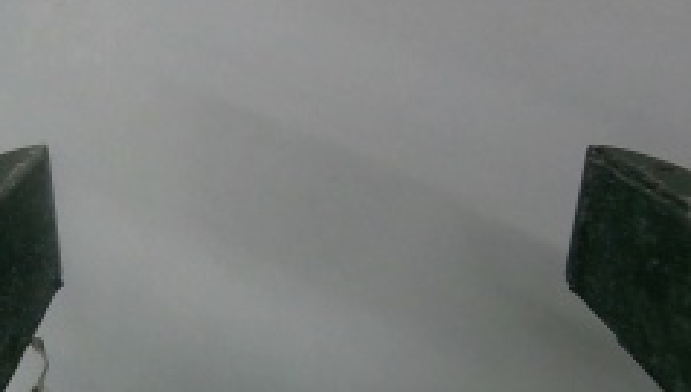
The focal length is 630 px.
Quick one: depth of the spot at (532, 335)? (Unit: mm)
120 mm.
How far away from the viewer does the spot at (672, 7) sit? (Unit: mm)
132 mm.
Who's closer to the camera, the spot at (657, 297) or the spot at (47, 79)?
The spot at (657, 297).
